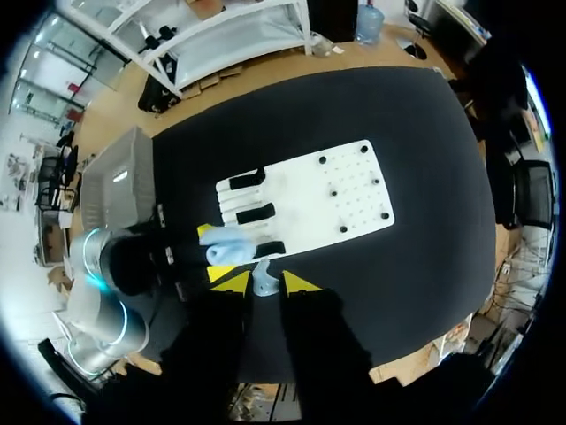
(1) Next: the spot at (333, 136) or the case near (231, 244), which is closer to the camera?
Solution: The case near (231, 244) is in front.
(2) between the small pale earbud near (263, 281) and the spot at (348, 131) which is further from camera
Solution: The spot at (348, 131) is deeper.
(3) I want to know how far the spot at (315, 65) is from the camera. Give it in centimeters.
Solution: Its depth is about 109.2 centimeters.
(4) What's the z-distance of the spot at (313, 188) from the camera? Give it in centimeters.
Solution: I'd estimate 30.7 centimeters.
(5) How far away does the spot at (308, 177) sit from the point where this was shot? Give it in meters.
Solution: The spot at (308, 177) sits about 0.310 meters away.
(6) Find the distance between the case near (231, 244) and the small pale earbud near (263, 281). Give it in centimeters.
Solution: My estimate is 8.8 centimeters.
